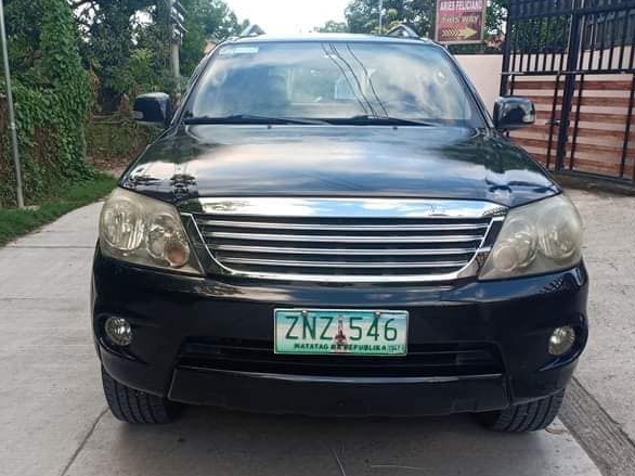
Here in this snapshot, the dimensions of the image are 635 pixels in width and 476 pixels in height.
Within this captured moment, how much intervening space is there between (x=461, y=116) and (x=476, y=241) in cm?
130

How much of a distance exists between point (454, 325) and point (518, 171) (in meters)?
0.72

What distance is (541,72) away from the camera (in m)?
8.56

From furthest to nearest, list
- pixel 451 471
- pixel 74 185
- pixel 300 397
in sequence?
pixel 74 185, pixel 451 471, pixel 300 397

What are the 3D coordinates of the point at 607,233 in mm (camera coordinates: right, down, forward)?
(2551, -37, 5956)

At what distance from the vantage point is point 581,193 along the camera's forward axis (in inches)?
307

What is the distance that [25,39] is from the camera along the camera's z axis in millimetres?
13785

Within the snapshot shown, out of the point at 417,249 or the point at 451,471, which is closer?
the point at 417,249

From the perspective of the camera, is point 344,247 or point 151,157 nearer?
point 344,247

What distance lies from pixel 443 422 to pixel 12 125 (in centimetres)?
608

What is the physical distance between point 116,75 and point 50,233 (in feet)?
34.8

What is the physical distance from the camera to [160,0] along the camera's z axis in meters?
16.8

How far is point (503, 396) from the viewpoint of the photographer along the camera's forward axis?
2141mm

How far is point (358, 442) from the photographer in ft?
8.70

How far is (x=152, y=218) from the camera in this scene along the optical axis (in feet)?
7.19

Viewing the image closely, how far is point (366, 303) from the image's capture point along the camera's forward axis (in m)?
2.03

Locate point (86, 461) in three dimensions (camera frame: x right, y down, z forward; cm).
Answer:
(-88, 85, 249)

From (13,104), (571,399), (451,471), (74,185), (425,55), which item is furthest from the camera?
(74,185)

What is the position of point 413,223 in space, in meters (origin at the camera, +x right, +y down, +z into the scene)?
(0.30, -0.04, 2.12)

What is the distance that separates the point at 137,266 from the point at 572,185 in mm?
7213

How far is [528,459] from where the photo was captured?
258cm

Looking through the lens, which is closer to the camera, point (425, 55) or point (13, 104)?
point (425, 55)

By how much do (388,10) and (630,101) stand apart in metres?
29.5
